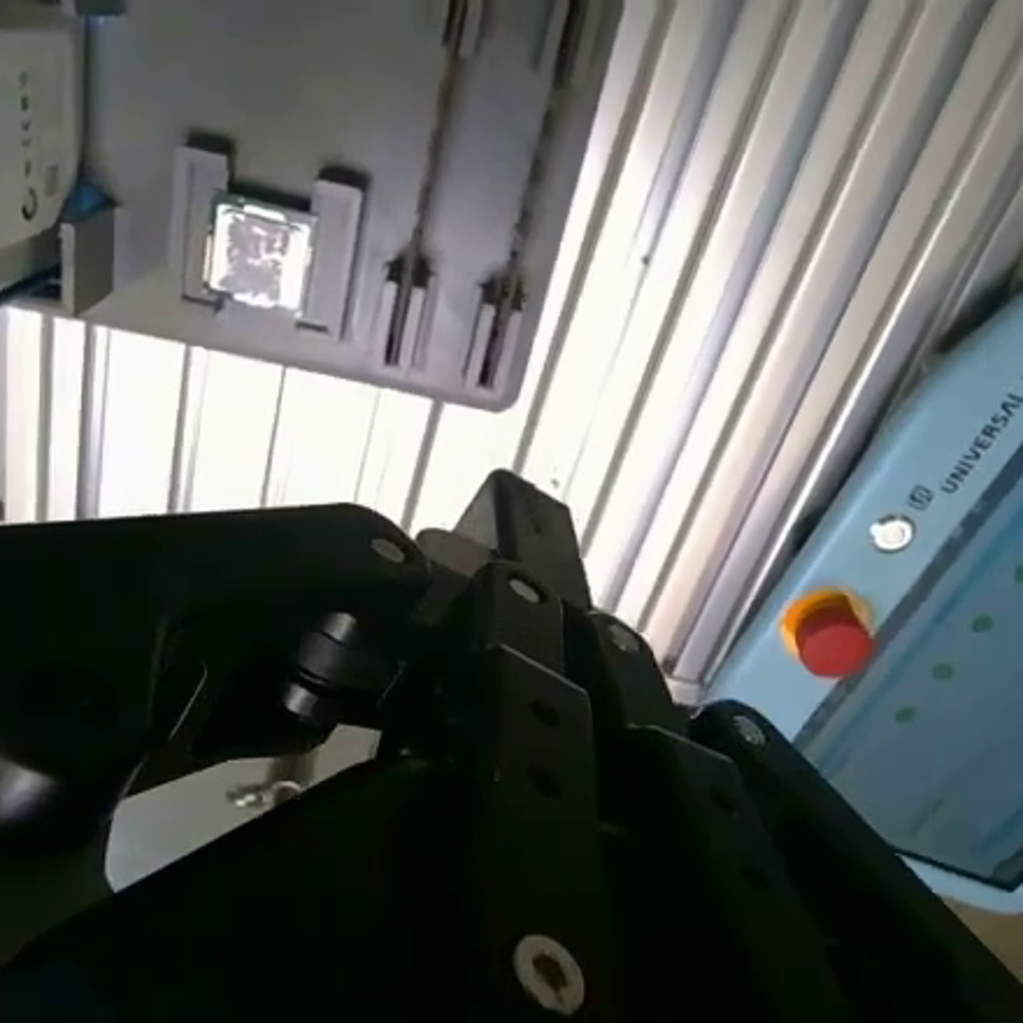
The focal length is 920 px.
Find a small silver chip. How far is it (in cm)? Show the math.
Pixel: (261, 245)
Opposite edges: (207, 244), (310, 265)
Size in pixels = sqrt((310 - 207)^2 + (265 - 244)^2) = 105 px
Physical size ≈ 3.7 cm
Depth = focal length * physical size / size in pixels = 920 * 3.7 / 105 = 32.4 cm
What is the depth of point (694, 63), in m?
0.31
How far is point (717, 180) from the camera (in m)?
0.33
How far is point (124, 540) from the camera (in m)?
0.09
